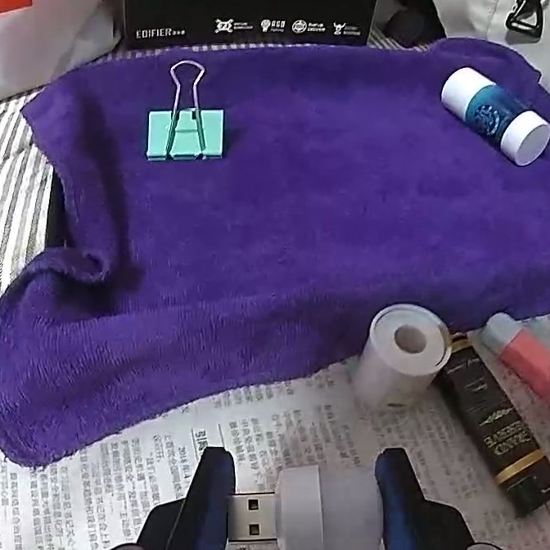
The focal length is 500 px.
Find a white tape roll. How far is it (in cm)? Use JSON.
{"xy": [408, 347], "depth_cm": 18.0}
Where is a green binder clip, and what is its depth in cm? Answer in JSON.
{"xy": [177, 133], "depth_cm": 25.1}
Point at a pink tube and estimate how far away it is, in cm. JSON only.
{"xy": [504, 336], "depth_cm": 20.4}
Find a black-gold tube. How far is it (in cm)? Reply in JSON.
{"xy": [513, 454], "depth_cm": 17.3}
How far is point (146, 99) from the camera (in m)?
0.269
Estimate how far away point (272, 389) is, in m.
0.190
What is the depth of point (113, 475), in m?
0.162
